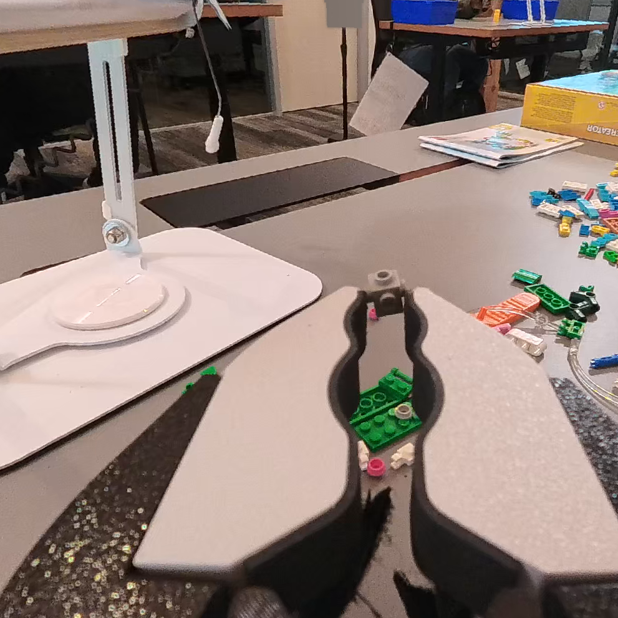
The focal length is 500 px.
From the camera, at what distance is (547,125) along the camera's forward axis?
713mm

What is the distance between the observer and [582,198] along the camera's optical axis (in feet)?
1.515

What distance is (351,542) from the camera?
7.5 centimetres

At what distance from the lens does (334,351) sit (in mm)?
102

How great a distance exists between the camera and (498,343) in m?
0.099

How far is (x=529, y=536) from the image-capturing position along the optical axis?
0.062 m

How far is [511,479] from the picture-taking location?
70 mm

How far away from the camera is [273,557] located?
2.54 inches

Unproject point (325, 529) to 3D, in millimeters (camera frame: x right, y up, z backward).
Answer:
(3, -30, -68)

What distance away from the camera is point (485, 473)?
72 millimetres
